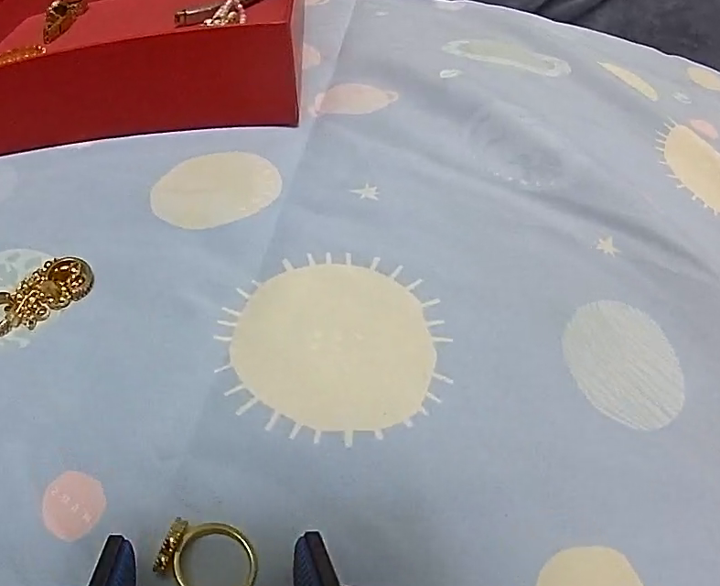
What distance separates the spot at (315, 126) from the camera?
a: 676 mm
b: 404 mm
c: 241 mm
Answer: c
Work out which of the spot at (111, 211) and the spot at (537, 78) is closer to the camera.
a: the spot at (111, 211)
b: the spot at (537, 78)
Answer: a
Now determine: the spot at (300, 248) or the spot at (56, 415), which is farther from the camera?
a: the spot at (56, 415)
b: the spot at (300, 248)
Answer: b
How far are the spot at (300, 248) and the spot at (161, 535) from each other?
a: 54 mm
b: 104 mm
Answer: b
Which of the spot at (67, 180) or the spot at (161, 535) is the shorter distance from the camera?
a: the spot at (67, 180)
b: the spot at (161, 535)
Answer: b
